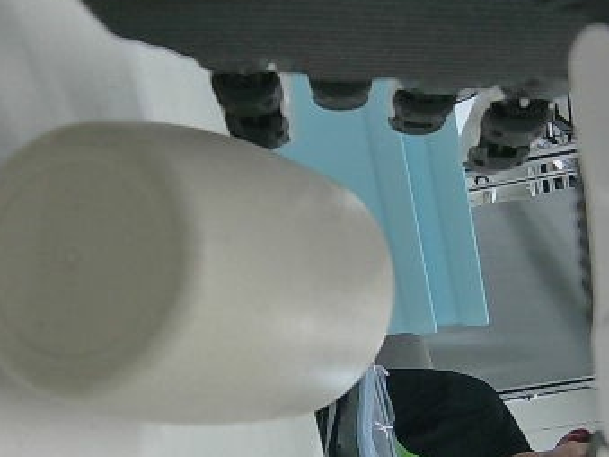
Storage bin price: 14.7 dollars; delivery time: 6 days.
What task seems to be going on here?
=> The robot seems to be handling or reaching for a piece of pale tableware.
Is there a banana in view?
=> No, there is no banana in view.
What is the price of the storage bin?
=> The storage bin costs 14.7 dollars.
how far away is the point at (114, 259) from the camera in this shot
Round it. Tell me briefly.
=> I'd say 6 inches.
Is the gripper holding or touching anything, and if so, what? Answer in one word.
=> Unclear
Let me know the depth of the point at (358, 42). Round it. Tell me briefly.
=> The camera is 4 inches from the point at (358, 42).
